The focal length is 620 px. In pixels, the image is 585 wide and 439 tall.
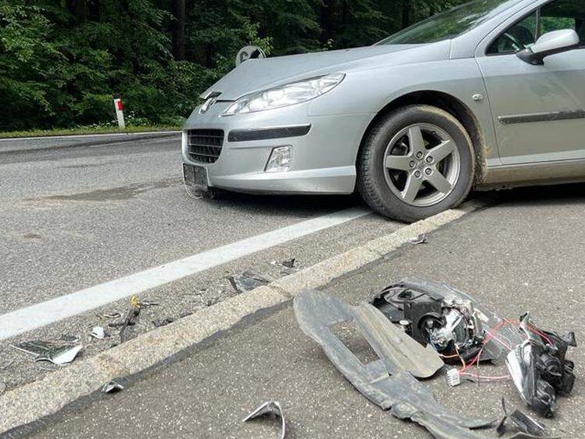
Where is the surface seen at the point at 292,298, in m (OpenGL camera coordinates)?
(0.00, -0.33, -2.56)

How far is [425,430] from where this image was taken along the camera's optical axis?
5.52 feet

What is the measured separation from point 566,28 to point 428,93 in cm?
108

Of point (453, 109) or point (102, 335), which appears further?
point (453, 109)

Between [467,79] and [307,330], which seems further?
[467,79]

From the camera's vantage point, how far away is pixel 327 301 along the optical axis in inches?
92.6

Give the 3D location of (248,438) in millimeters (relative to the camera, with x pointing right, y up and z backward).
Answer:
(-116, -569, -1603)

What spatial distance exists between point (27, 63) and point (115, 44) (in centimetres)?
311

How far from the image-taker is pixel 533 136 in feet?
14.3

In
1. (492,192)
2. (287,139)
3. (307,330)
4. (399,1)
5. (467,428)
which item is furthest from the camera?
(399,1)

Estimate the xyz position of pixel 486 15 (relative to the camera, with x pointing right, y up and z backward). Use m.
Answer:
(1.35, 1.44, -4.50)

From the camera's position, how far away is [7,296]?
2.57 meters

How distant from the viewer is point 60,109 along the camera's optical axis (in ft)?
50.4

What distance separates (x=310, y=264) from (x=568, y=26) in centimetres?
278

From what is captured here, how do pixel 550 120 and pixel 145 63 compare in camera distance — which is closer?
pixel 550 120

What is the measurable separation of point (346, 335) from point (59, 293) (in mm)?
1268

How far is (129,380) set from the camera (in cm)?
185

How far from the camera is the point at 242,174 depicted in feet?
13.4

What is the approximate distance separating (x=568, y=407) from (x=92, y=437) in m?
1.34

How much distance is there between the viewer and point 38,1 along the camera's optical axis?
1597cm

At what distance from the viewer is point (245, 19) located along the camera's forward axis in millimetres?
21634

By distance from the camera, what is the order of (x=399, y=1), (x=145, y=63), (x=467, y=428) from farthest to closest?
1. (x=399, y=1)
2. (x=145, y=63)
3. (x=467, y=428)

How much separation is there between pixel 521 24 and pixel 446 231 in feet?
5.49
